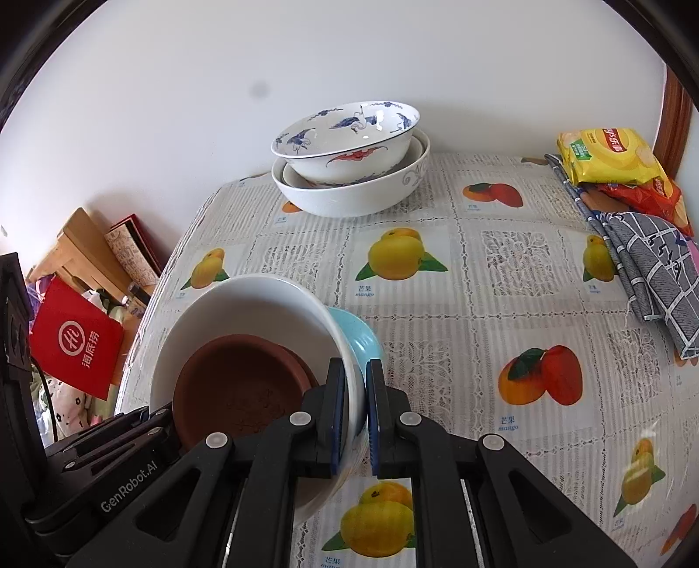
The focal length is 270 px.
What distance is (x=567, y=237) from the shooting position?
238mm

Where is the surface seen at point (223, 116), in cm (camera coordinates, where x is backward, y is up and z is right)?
(-34.6, 31.5, -22.9)

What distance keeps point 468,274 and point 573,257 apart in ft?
0.453

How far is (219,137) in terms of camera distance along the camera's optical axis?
1.242ft

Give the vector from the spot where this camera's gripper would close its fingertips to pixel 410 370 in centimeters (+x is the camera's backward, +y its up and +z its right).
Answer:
(-7.5, -2.1, 4.2)

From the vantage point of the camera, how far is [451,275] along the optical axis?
24.5cm

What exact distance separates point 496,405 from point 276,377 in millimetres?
162

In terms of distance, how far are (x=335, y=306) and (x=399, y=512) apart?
186 mm

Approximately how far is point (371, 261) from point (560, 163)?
1.190ft

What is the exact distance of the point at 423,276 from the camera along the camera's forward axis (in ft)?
0.819

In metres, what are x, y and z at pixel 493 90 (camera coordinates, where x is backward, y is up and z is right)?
(-0.280, 0.318, 0.212)

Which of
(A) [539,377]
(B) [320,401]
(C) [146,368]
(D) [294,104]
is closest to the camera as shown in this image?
(B) [320,401]

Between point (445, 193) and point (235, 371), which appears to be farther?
point (445, 193)

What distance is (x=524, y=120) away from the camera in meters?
0.304

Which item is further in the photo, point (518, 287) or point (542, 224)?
point (542, 224)

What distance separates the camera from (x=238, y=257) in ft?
1.046

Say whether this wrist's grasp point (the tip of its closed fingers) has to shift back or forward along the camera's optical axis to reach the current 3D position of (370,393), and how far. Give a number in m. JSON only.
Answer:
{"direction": "back", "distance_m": 0.037}

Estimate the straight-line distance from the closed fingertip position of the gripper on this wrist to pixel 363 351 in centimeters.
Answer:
5.6

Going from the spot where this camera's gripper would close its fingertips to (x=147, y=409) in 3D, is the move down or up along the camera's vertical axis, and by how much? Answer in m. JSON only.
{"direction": "down", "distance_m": 0.028}

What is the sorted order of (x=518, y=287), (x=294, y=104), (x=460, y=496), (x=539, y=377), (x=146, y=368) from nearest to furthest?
(x=460, y=496) → (x=539, y=377) → (x=518, y=287) → (x=146, y=368) → (x=294, y=104)

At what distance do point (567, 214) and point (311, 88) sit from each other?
1.340 feet

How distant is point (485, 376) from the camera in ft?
0.617

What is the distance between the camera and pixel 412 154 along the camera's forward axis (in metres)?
0.278

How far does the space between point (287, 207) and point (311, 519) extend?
0.366m

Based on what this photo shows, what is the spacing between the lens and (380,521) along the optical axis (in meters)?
0.143

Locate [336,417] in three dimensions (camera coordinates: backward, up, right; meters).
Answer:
(-0.080, -0.038, -0.006)
